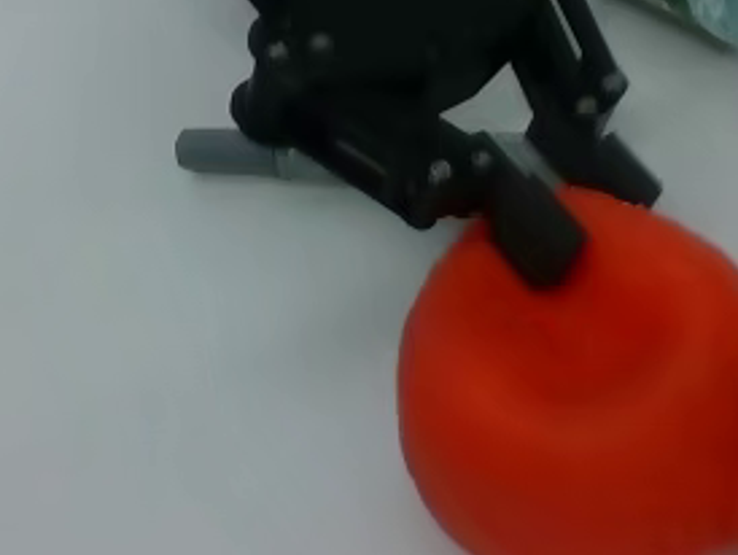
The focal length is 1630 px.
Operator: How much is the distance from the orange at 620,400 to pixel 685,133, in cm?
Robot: About 13.7cm
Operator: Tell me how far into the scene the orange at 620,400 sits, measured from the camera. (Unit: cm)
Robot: About 30.4cm
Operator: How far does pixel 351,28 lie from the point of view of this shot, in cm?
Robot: About 32.0cm
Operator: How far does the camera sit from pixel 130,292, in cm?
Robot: About 44.6cm
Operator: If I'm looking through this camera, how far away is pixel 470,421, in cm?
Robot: About 31.0cm
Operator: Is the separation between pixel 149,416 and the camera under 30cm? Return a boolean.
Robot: False
